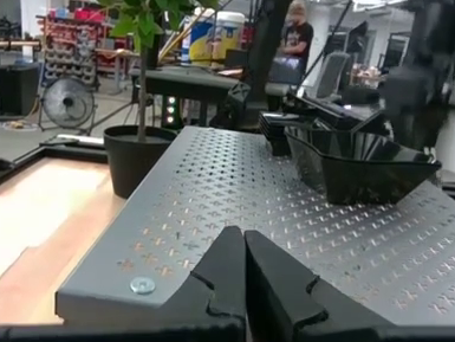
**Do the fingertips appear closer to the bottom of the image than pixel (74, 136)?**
yes

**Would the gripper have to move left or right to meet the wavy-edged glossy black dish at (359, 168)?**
right

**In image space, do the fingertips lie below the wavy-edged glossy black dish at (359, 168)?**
yes

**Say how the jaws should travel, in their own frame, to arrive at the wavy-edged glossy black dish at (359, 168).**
right: 8.5 cm, down: 2.3 cm, forward: 13.9 cm

